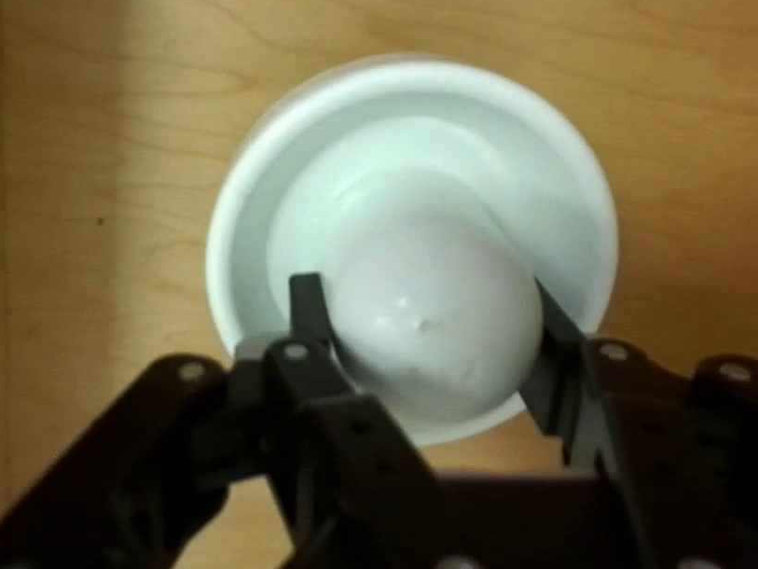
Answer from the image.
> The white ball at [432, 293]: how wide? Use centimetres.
About 4.2 cm.
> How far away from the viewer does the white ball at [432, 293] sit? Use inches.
About 5.3 in.
